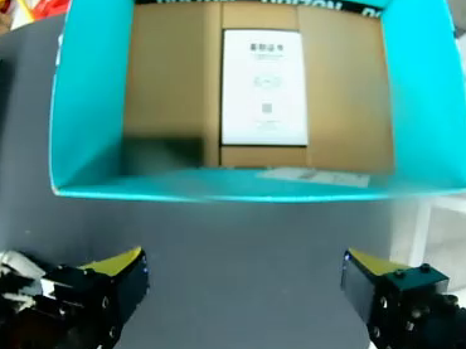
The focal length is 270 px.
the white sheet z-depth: 35cm
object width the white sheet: 11cm
